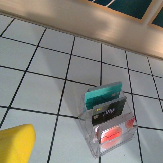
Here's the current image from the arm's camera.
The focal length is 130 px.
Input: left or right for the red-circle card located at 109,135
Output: right
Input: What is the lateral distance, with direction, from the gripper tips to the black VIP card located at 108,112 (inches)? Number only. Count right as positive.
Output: 0.7
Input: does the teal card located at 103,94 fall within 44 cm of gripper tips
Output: yes
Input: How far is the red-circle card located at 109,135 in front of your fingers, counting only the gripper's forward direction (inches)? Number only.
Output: 4.7
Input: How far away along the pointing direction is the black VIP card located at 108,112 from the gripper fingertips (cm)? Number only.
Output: 16.4
